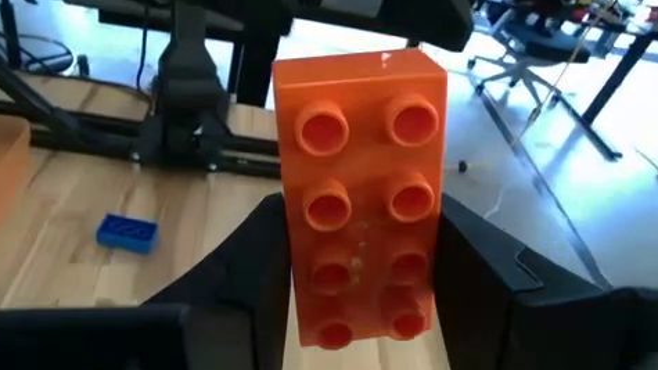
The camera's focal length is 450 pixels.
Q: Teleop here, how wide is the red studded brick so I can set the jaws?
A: Something like 0.03 m.
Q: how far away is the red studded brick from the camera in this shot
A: Depth: 0.09 m.
